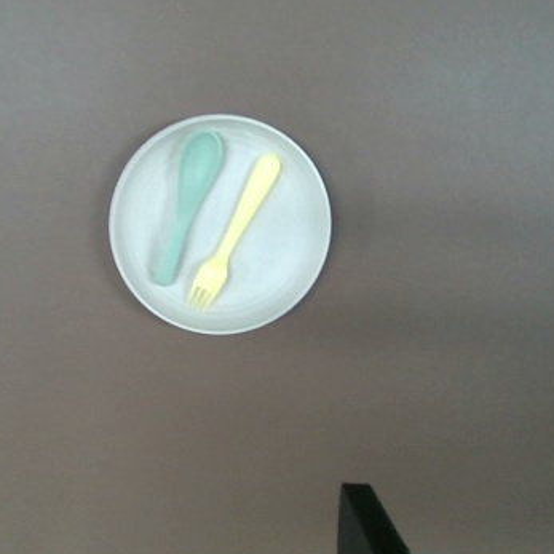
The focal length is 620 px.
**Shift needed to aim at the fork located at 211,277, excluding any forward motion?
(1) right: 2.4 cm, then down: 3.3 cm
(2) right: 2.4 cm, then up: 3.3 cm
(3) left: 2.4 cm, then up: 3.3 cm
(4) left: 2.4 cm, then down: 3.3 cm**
(2) right: 2.4 cm, then up: 3.3 cm

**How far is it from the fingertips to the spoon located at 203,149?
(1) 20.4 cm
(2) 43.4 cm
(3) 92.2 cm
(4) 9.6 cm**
(2) 43.4 cm

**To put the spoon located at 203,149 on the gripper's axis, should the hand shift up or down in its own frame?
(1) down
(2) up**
(2) up

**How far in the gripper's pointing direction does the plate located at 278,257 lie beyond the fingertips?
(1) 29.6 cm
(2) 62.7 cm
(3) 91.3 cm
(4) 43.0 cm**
(4) 43.0 cm

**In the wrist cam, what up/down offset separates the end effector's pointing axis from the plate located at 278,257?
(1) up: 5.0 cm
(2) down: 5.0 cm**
(1) up: 5.0 cm

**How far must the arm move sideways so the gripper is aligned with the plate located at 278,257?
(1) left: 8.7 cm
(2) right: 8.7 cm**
(2) right: 8.7 cm

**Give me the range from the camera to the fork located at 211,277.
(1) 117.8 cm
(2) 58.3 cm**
(2) 58.3 cm

